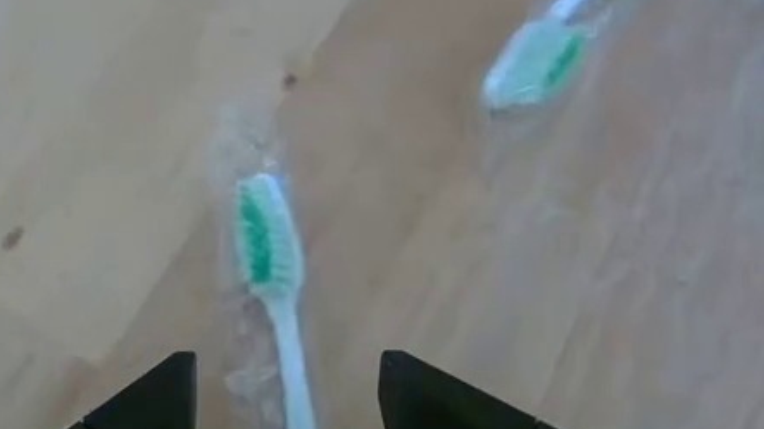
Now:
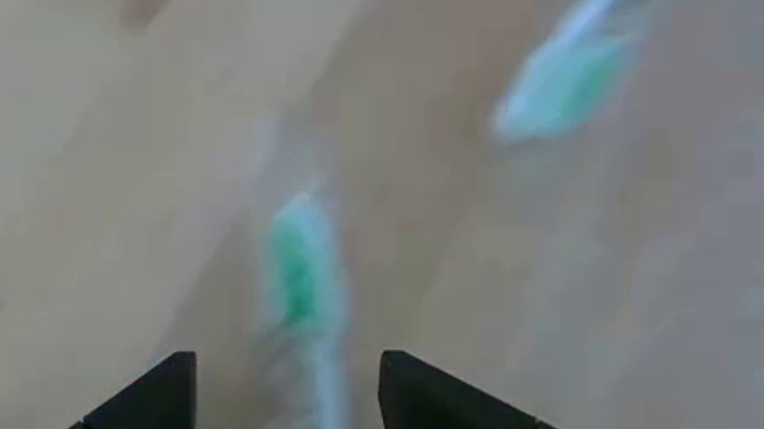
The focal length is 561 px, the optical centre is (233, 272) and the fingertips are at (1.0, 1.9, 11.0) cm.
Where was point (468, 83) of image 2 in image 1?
[457, 58]
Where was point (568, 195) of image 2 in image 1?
[539, 164]
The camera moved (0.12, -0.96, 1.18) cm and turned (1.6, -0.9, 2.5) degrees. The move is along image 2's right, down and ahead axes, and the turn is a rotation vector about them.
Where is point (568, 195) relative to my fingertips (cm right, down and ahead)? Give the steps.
In image 1: (539, 164)
Lens distortion: small
Without the rotation = (539, 164) rotated by (-1.6, 0.9, -2.5) degrees = (544, 166)
Shift in y = 166 - 195 = -29 px
Pixels from centre = 166 - 272 = -106 px
Depth = (focal length × move down - pixels from centre × move ahead) / shift = (561 × (-0.96) - (-106) × 1.18) / (-29) = (-538.56 - (-125.08)) / (-29) = -413.48 / (-29) = 14.3 cm
Right of the camera = (x - centre x) × depth / focal length = (568 - 233) × 14.3 / 561 = 8.5 cm
Down from the camera = (y - centre y) × depth / focal length = (195 - 272) × 14.3 / 561 = -2.0 cm
From the fingertips = (right, down, depth) - fingertips = (8.5, -2.0, 14.3) - (1.0, 1.9, 11.0) = (7.5, -3.9, 3.3) cm
Between the fingers? no
